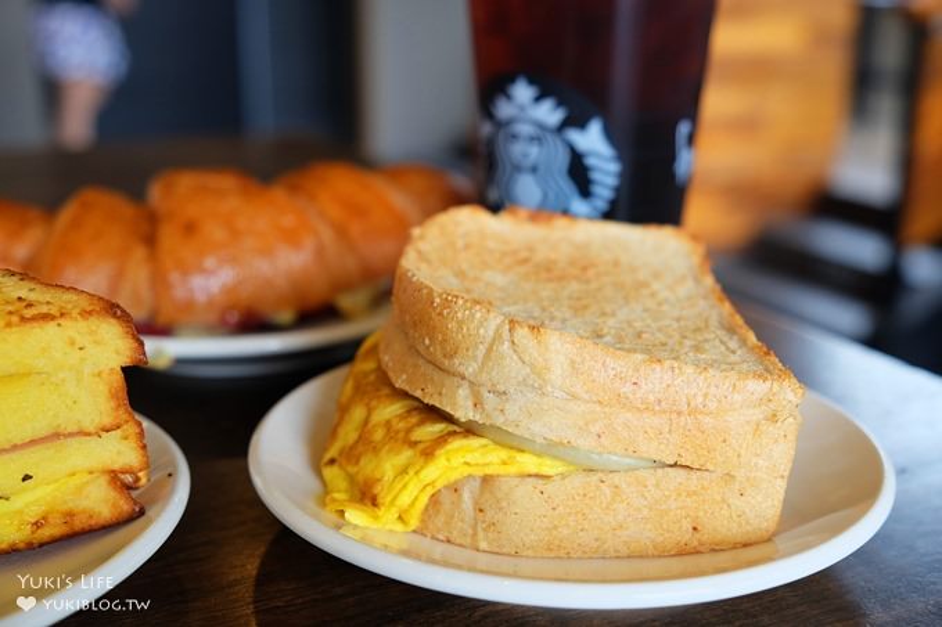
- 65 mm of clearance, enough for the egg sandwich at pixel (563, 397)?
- no
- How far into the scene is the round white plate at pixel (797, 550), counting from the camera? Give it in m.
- 0.405 m
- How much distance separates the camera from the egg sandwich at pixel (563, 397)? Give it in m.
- 0.418 m
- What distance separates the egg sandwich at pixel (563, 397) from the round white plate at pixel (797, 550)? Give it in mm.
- 72 mm
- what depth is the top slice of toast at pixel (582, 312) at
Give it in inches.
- 18.4 in
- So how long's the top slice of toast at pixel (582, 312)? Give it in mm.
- 123 mm
